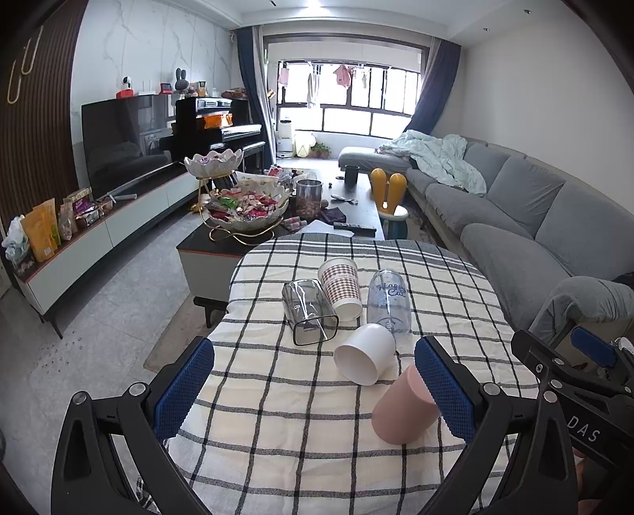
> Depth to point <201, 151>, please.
Approximately 2058 millimeters
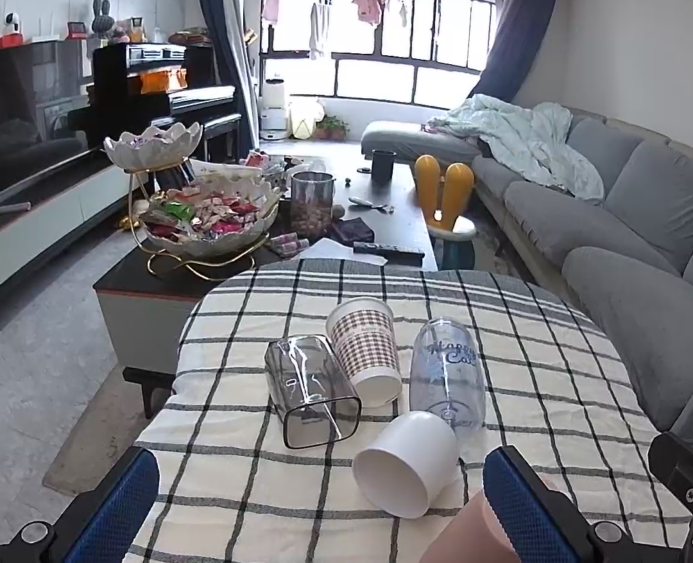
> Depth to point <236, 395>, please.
Approximately 369 millimeters
